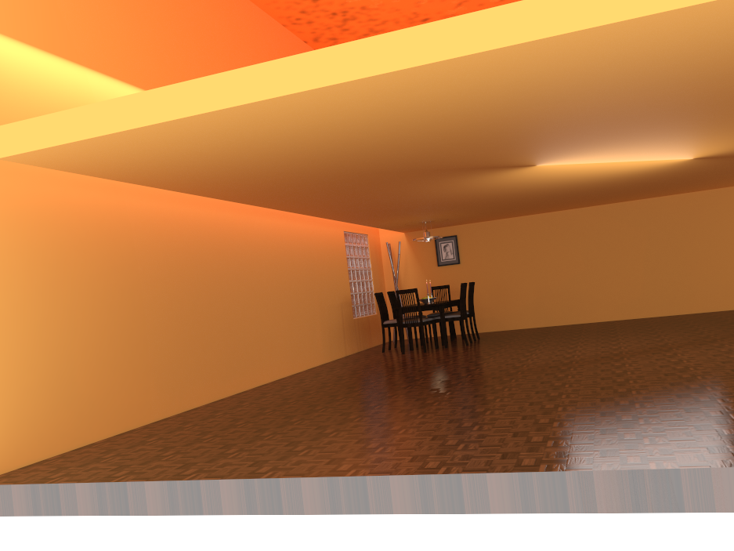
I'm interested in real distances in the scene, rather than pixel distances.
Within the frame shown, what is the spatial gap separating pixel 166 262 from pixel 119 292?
0.66 metres

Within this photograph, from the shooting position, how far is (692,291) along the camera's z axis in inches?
389

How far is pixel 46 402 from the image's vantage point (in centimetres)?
433

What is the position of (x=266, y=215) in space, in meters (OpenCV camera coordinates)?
(-1.09, -0.65, 7.55)

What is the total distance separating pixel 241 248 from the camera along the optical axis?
273 inches

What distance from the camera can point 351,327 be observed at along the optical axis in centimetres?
963

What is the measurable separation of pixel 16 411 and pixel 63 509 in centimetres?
86

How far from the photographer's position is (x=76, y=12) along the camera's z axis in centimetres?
503

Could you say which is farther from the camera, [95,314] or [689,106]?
[95,314]

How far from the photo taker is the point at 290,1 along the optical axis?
313 inches

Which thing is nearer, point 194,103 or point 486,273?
point 194,103

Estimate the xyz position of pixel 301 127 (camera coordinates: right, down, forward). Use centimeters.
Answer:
(-35, -79, 373)

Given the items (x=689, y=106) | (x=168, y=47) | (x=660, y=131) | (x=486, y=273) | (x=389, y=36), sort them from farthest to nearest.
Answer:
1. (x=486, y=273)
2. (x=168, y=47)
3. (x=660, y=131)
4. (x=689, y=106)
5. (x=389, y=36)

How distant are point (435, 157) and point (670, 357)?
259 cm

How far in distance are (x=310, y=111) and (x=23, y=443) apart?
2620mm

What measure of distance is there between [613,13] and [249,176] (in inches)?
114

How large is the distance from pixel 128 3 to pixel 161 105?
285 cm

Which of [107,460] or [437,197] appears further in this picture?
[437,197]

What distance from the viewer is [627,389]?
440cm

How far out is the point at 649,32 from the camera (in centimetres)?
284

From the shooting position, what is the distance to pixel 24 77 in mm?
4485

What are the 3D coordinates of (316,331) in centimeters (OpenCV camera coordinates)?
(-61, 68, 847)

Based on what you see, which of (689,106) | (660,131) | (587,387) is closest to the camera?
(689,106)
